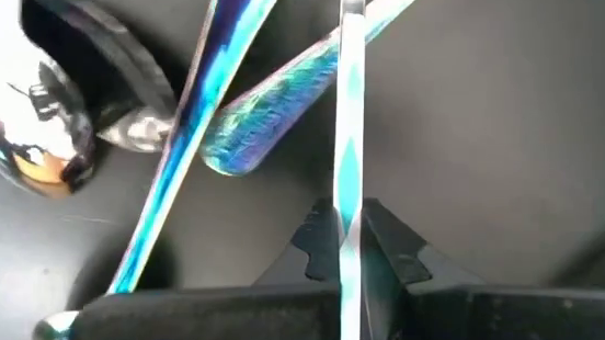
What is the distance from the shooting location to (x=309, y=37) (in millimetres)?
111

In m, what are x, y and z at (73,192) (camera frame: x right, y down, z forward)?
(-0.077, 0.007, 0.120)

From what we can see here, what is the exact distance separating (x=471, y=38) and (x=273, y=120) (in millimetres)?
71

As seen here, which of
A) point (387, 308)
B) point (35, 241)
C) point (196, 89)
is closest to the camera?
point (387, 308)

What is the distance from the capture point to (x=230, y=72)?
103 millimetres

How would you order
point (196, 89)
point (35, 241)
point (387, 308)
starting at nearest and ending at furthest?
point (387, 308) < point (196, 89) < point (35, 241)

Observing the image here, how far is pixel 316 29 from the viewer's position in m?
0.111

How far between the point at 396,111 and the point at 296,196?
47 millimetres

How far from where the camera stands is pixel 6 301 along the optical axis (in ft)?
0.439

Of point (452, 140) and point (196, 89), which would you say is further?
point (452, 140)

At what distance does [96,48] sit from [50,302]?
0.326ft

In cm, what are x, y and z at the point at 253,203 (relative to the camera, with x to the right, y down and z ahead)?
(-1.8, 1.2, 13.0)

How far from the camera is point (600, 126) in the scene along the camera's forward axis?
0.132 metres

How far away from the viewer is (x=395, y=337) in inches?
3.04

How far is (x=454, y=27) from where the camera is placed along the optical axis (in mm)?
114

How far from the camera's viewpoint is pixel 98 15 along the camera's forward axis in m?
0.101

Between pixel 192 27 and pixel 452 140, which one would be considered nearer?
pixel 192 27

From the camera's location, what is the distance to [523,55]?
0.120m

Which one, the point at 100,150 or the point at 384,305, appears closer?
the point at 384,305

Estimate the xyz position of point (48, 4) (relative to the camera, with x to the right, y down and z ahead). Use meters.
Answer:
(-0.068, -0.045, 0.096)

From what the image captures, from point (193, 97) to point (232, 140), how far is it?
0.062ft

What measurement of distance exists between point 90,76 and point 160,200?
43 mm

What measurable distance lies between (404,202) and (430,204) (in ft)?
0.034
